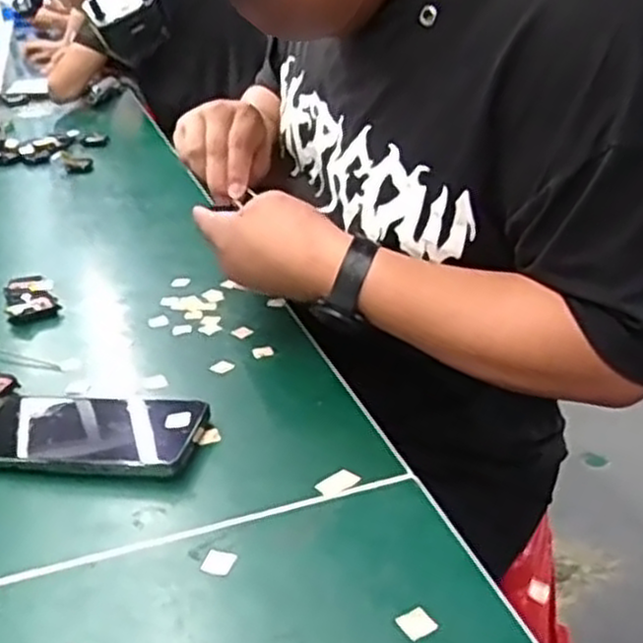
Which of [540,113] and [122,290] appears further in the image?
[122,290]

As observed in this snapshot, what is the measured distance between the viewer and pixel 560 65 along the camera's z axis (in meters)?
0.54

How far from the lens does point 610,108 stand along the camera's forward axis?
1.713ft

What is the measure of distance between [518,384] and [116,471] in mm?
308

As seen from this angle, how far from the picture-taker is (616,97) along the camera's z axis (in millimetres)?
520

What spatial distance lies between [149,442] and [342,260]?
0.20 m

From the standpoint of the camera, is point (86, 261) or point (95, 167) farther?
point (95, 167)

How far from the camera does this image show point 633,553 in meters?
1.42

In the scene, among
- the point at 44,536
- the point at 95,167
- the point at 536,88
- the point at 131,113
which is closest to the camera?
the point at 44,536

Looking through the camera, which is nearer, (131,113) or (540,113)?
(540,113)

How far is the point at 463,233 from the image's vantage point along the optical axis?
0.62 metres

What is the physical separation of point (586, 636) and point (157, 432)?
39.02 inches

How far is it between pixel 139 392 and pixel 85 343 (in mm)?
106

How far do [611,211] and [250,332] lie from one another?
309 mm

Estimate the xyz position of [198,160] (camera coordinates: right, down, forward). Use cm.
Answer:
(-11.2, -14.7, 71.9)

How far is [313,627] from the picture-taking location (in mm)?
385

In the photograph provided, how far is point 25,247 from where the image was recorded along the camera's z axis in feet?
2.89

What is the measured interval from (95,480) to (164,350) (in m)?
0.18

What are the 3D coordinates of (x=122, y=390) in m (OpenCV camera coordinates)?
(-0.155, 0.054, 0.606)

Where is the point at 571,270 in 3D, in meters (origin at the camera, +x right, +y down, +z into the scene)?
(0.179, -0.036, 0.566)

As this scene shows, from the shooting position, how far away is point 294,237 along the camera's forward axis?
59.0 centimetres

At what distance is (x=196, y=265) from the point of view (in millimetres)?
834

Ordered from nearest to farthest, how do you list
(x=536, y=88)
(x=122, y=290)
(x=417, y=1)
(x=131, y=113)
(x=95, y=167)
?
(x=536, y=88)
(x=417, y=1)
(x=122, y=290)
(x=95, y=167)
(x=131, y=113)
